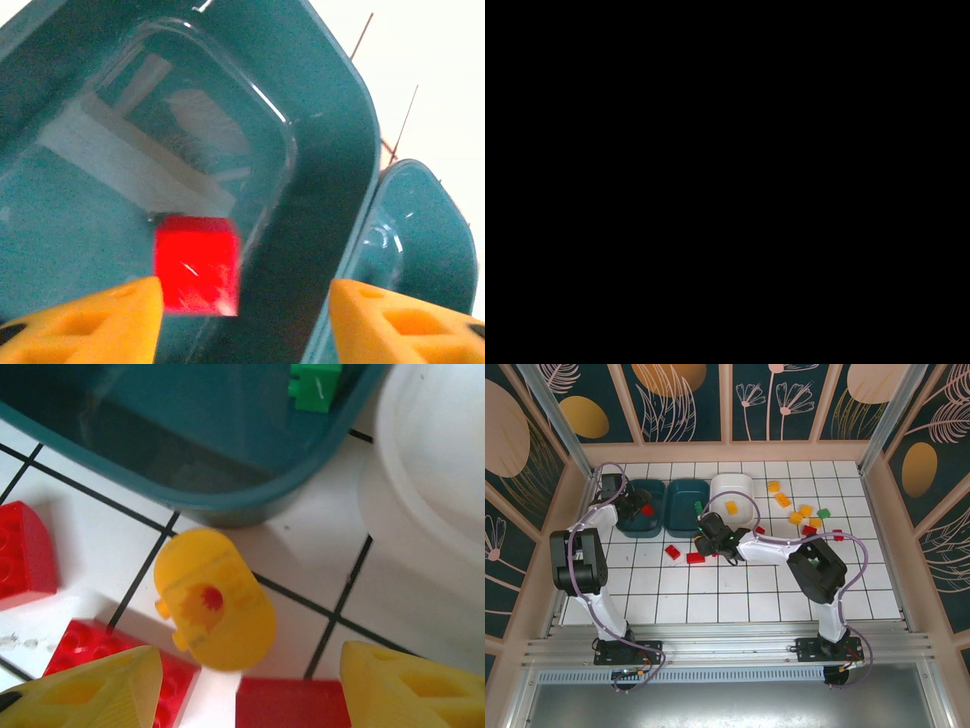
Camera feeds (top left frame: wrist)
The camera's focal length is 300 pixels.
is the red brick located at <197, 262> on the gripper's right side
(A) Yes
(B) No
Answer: (B)
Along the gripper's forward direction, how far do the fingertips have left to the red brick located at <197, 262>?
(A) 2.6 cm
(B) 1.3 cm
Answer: (A)
